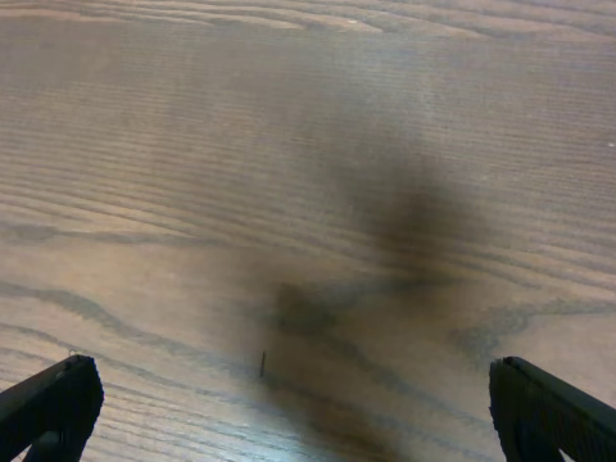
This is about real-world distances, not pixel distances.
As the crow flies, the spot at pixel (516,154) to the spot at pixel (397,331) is 0.135 m.
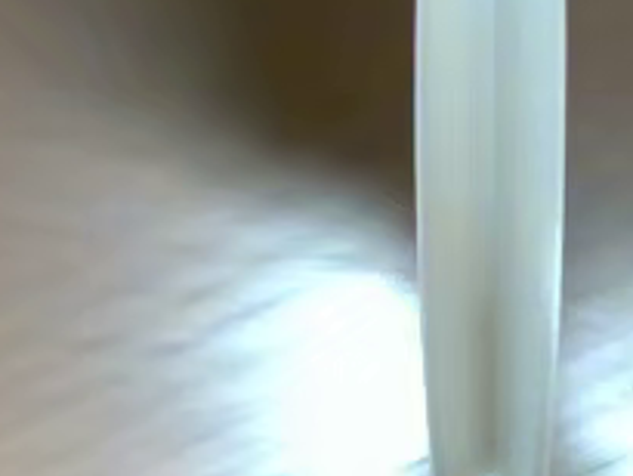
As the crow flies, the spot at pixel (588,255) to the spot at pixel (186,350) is 0.052 m.
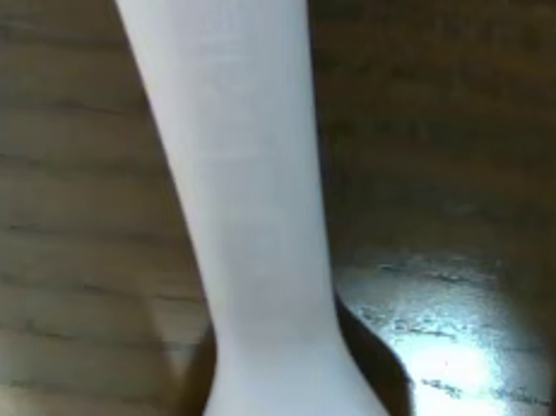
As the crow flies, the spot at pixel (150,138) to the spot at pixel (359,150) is 0.019 m.
